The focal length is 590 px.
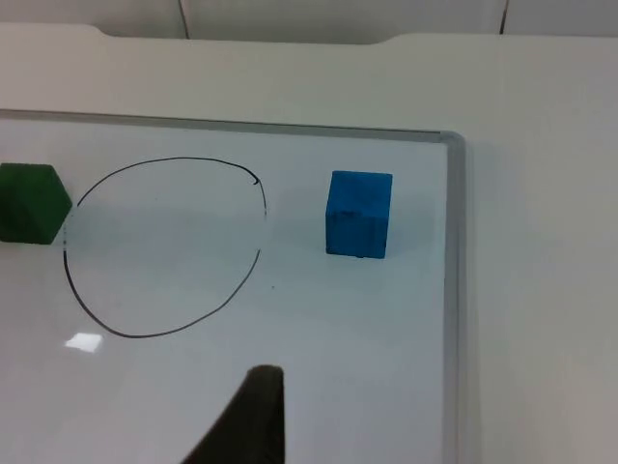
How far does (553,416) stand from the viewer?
0.384 metres

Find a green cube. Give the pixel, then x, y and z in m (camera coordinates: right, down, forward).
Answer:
[32, 203], at (-0.226, -0.037, 0.487)

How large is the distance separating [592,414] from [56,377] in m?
0.367

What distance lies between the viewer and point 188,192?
0.544 meters

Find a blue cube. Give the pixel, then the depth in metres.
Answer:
[359, 213], 0.442 metres

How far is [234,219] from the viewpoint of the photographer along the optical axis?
0.517 m

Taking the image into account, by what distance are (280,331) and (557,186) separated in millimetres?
281

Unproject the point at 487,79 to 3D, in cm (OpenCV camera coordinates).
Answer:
(19.3, -18.2, 63.9)

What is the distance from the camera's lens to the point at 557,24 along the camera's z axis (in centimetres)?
69.4

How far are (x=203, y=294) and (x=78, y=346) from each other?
0.098 meters

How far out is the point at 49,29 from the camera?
77.9 centimetres

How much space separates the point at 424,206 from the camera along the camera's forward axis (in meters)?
0.513

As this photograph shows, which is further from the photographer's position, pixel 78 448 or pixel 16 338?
pixel 16 338

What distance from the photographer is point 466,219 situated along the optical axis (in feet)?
1.653

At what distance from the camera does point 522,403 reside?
1.284ft

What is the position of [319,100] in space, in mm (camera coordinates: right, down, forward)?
(12, -160, 635)

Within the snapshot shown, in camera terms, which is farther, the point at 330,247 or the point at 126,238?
the point at 126,238

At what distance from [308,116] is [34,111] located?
0.986ft

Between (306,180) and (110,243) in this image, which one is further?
(306,180)
